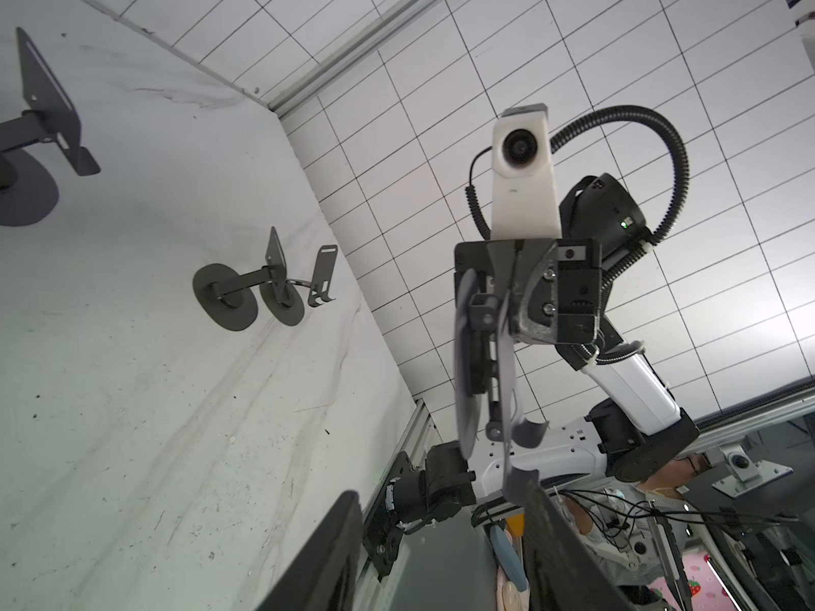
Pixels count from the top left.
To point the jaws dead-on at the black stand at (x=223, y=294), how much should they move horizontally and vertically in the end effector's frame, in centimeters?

24.4 centimeters to the left; 8.3 centimeters down.

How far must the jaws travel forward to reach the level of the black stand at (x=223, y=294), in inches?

12.2 inches.

